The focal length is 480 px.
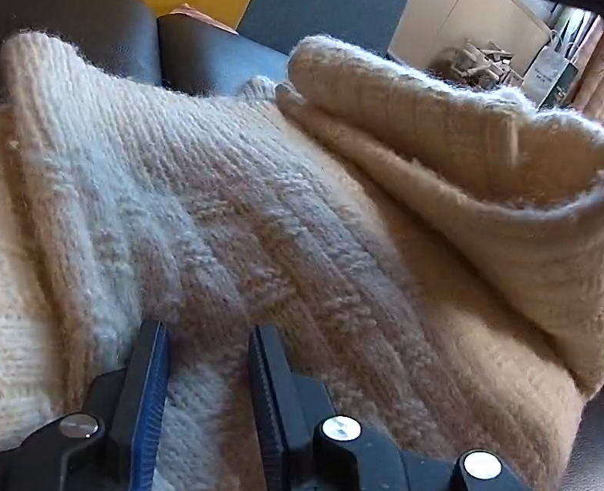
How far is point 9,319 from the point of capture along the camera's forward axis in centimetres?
9.0

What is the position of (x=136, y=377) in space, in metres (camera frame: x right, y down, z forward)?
(-0.032, 0.027, 0.089)

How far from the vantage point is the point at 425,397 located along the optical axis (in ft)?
0.389

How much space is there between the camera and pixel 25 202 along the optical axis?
0.361 feet

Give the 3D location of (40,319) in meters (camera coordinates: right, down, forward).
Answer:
(-0.059, 0.018, 0.096)

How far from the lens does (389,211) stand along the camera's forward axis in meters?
0.161

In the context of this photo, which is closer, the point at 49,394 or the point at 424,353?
the point at 49,394

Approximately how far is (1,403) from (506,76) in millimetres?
1622

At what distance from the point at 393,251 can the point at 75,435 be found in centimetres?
10.5

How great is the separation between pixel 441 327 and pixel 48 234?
0.355 ft

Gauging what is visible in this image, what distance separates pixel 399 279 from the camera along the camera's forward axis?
5.41 inches

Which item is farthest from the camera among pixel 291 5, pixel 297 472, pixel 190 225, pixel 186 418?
pixel 291 5

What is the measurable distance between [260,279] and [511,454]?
0.289 ft

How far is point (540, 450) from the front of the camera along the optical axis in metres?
0.117

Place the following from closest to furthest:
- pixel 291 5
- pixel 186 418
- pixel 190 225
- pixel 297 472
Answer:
pixel 297 472
pixel 186 418
pixel 190 225
pixel 291 5

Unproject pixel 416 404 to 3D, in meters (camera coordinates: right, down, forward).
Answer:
(0.031, 0.041, 0.117)

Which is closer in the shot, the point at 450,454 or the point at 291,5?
the point at 450,454

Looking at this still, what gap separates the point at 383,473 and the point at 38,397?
2.76 inches

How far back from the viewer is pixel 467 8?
54.58 inches

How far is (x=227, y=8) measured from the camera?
0.869 meters

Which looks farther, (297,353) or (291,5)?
(291,5)

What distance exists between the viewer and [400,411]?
0.116 m

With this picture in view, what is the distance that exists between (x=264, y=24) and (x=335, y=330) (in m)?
0.933
